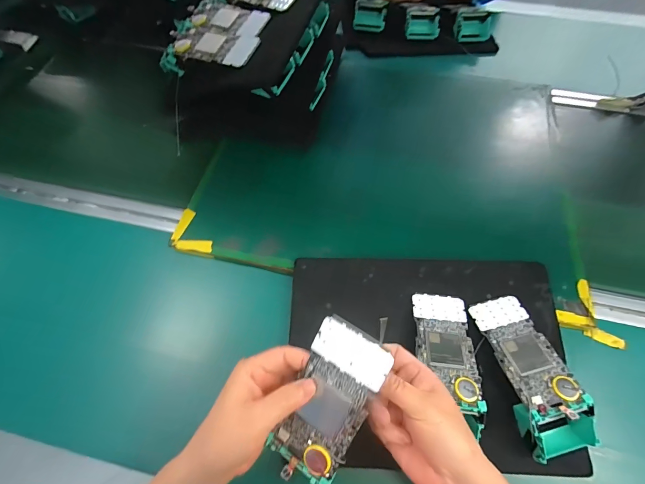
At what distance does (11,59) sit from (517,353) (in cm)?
111.3

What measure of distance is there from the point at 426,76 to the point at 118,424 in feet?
5.53

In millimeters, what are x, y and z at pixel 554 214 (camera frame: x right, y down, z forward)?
(360, -43, 489)

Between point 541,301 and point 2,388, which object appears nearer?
point 541,301

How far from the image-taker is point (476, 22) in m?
0.71

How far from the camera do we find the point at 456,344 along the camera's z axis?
37.3 centimetres

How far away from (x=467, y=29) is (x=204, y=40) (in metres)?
0.58

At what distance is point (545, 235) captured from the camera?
18.39 inches

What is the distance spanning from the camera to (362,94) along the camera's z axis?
2.015ft

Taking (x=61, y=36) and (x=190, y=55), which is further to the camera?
(x=61, y=36)

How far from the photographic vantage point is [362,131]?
1.889 feet

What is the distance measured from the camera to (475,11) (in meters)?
0.71

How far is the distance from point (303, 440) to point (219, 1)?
0.69 meters

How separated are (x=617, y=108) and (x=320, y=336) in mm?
787

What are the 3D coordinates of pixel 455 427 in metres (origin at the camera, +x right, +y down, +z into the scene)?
(0.110, 0.154, 0.261)

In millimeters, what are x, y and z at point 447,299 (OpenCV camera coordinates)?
(165, 76, 417)

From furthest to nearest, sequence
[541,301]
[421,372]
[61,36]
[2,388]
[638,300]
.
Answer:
[2,388], [61,36], [638,300], [541,301], [421,372]

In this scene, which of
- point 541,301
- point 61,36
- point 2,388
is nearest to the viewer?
point 541,301

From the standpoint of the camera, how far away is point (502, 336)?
383mm

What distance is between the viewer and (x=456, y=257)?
1.433 ft

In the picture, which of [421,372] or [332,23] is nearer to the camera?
[421,372]

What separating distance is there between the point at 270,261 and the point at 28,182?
0.51 m

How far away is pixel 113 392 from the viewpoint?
1.30 metres
